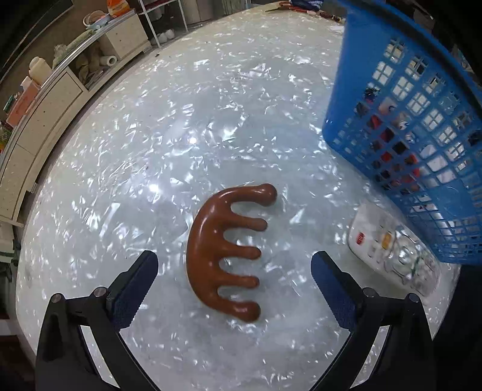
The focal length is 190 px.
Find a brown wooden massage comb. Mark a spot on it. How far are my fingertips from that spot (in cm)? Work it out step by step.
Where the fingertips would meet: pixel (236, 248), depth ≈ 13.1 cm
Brown wooden massage comb: pixel (224, 250), depth ≈ 12.8 cm
Forward = object depth - fingertip depth = 12.8 - 13.1 = -0.3 cm
Right of the fingertips ≈ -0.9 cm
Down from the fingertips ≈ 0.1 cm
Distance = √(forward² + right² + down²) = √((-0.3)² + (-0.9)² + 0.1²) = 1.0 cm
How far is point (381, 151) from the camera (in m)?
0.103
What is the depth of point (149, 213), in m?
0.148
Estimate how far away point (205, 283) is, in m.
0.118
